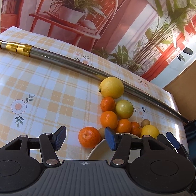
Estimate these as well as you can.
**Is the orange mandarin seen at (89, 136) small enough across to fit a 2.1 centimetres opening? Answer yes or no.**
no

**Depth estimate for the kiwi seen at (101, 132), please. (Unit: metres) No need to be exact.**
0.20 metres

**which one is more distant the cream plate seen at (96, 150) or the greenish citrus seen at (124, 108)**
the greenish citrus

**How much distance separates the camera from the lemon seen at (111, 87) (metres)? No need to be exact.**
0.25 metres

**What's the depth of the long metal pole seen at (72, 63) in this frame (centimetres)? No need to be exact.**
27 centimetres

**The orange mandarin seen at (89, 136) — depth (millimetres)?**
179 millimetres

